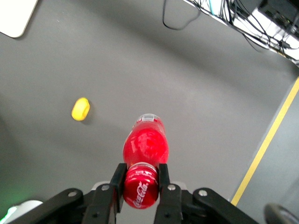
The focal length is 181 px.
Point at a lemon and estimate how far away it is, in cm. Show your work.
Position in the image: (81, 108)
Endpoints: (75, 120), (87, 99)
Size in pixels = sqrt((87 - 75)^2 + (120 - 99)^2) = 24 px
True size: about 8.2 cm
Depth = focal length * true size / size in pixels = 181 * 8.2 / 24 = 61.8 cm
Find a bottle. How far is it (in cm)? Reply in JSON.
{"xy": [145, 145], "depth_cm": 16.0}
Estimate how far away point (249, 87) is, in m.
0.683
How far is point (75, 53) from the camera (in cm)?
60.9
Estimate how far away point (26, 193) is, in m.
0.664
